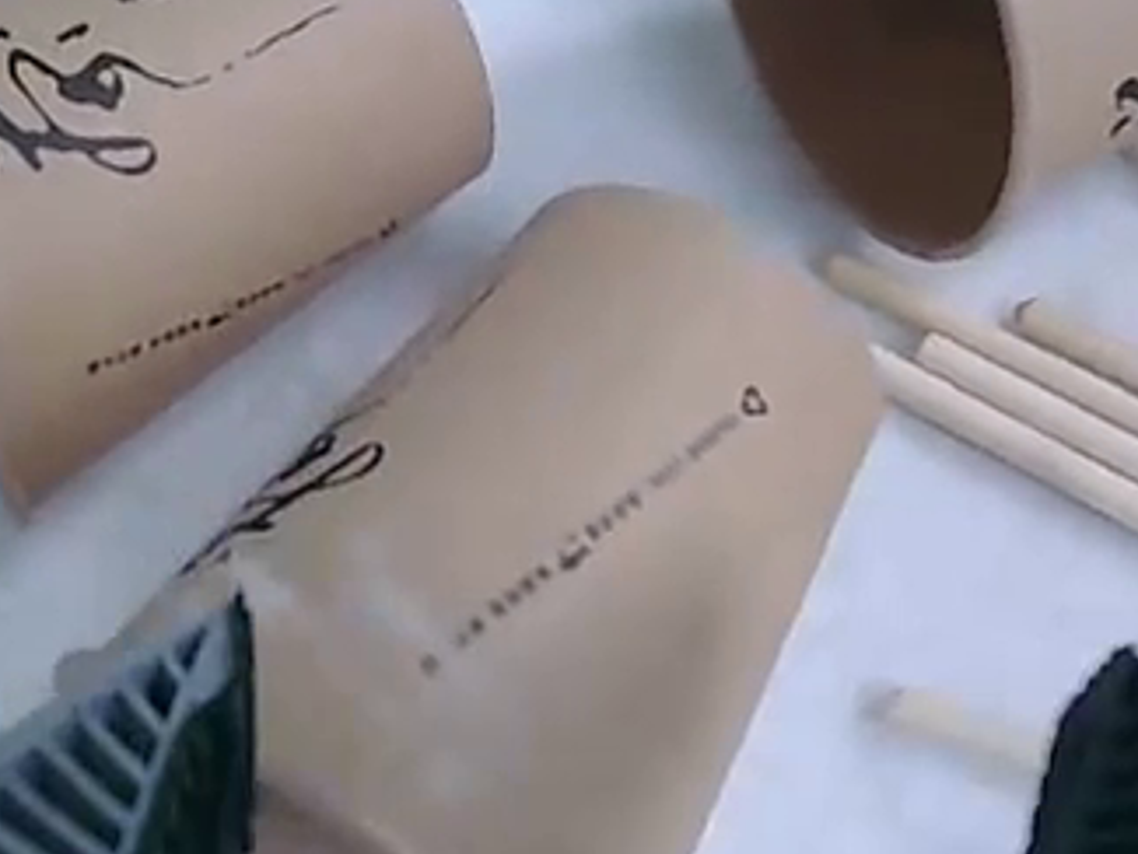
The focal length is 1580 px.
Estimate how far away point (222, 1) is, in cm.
20.6
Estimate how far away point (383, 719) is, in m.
0.151
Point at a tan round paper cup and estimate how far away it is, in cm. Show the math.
Pixel: (523, 582)
Edges: (257, 497), (759, 694)
Size in pixels = √((759 − 257)² + (694 − 497)²) = 539 px
Real size ≈ 6.0 cm
Distance = focal length × real size / size in pixels = 1580 × 6.0 / 539 = 17.6 cm
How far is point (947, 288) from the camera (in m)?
0.236
